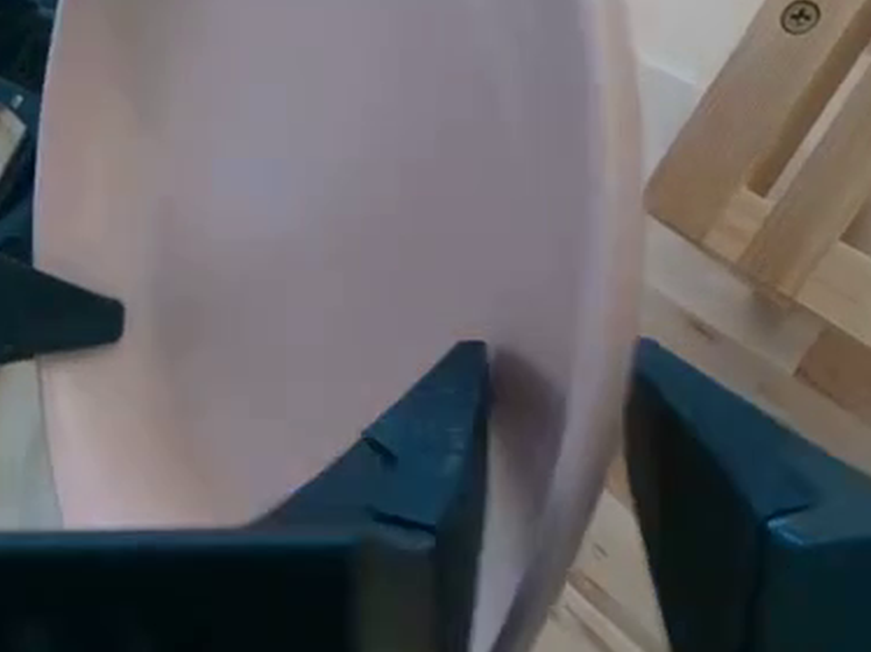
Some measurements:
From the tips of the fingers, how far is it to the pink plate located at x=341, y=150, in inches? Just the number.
2.8
